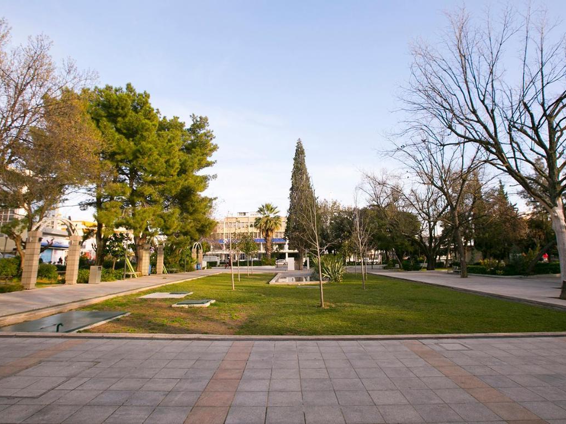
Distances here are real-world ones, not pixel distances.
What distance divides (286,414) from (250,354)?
2.11 metres

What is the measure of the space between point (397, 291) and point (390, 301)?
3.71m

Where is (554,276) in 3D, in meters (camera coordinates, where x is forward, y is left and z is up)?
(23.70, -19.77, -4.71)

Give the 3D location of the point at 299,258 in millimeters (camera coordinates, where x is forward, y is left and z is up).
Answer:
(44851, -2197, -6255)

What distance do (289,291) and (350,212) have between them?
96.9ft

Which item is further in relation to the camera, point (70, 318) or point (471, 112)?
point (471, 112)

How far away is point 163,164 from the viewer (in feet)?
72.6

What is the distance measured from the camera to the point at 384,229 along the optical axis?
38.0 meters

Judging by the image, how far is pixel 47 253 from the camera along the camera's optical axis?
143 ft

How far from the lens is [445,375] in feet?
14.2

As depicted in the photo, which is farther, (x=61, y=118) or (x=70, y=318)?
(x=61, y=118)

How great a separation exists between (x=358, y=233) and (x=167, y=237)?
46.9ft

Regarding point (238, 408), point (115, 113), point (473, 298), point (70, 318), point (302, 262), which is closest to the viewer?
point (238, 408)

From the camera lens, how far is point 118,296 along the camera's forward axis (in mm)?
13251

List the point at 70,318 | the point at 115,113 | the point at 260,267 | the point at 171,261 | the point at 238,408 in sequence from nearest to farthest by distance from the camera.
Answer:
the point at 238,408
the point at 70,318
the point at 115,113
the point at 171,261
the point at 260,267

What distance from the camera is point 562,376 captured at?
4.27 m

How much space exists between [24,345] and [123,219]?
16177 mm

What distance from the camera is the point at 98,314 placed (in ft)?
29.8

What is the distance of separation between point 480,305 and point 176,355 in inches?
387

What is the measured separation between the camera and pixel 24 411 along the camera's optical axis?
3405mm

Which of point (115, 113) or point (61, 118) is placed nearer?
point (61, 118)

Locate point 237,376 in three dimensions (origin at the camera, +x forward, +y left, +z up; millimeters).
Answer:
(4355, 580, -2109)

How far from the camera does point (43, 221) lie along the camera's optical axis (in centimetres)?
1880
